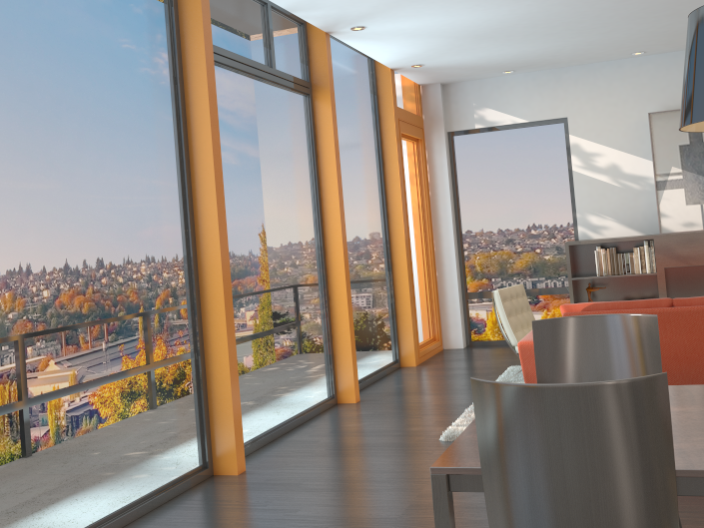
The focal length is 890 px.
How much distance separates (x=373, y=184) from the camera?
907cm

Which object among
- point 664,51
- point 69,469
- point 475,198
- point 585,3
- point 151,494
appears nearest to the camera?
point 69,469

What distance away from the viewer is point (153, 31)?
5.16 meters

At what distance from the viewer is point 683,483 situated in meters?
2.25

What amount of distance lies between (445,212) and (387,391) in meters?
3.19

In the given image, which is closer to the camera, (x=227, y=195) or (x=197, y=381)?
(x=197, y=381)

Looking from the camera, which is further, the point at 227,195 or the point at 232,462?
the point at 227,195

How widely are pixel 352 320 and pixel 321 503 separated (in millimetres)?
2968

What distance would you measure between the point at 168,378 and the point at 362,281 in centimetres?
365

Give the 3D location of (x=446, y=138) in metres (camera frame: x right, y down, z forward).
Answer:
(1.13, -1.50, 10.54)

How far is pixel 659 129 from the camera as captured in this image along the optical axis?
379 inches

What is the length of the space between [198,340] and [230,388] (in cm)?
35

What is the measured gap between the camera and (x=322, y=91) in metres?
7.45

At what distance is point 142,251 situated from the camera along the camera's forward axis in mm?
4906

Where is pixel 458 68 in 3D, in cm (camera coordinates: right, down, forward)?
(117, -214, 959)

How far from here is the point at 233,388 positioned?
5.41m

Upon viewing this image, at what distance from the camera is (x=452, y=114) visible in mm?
10531

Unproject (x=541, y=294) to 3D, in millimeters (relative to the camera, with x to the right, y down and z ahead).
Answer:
(2197, 354, 10349)

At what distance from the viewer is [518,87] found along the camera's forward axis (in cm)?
1026

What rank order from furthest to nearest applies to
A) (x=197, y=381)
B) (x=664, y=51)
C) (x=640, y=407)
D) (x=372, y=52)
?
(x=664, y=51)
(x=372, y=52)
(x=197, y=381)
(x=640, y=407)

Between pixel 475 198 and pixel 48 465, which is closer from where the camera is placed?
pixel 48 465

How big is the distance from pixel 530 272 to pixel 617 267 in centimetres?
115

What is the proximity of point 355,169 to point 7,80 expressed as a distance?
4.88 metres
